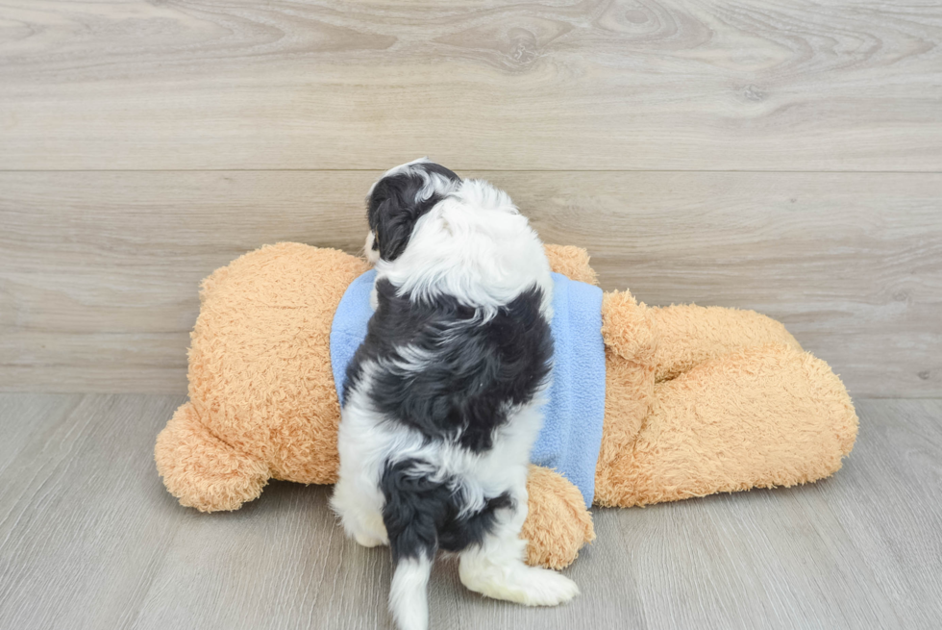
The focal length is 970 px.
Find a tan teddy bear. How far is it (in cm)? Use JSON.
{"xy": [650, 421], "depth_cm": 83.1}
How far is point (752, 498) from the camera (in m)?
0.845
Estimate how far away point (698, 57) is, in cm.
85.1
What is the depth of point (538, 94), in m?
0.861
